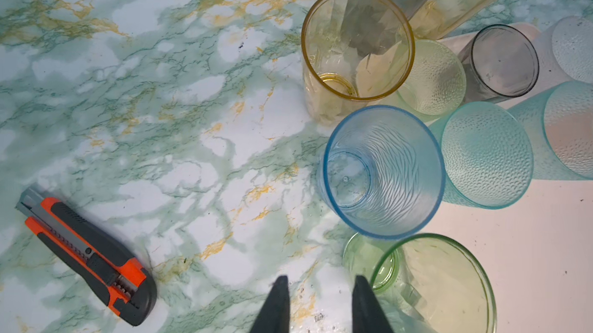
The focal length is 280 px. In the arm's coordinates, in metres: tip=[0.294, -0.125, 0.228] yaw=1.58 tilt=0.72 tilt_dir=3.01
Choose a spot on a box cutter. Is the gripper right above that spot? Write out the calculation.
Box cutter: at (111, 270)
Going straight down, the gripper lands at: (291, 231)
Error right in the image ≈ -0.165 m
Error up in the image ≈ -0.027 m
Image right, in the arm's axes = (cos(yaw), sin(yaw)) = (cos(1.58), sin(1.58)) = (-0.009, 1.000)
Image up, in the arm's axes = (-sin(yaw), cos(yaw)) = (-1.000, -0.009)
Move = error right × image right + error up × image up = -0.165 × (-0.009, 1.000) + (-0.027) × (-1.000, -0.009) = (0.028, -0.165) m
Goal = tip + move = (0.294, -0.125) + (0.028, -0.165) = (0.322, -0.290) m
Distance to move = √(0.028² + (-0.165)²) = 0.167 m
Lined up (within 0.02 m)? 0.167 ≥ 0.02, so no
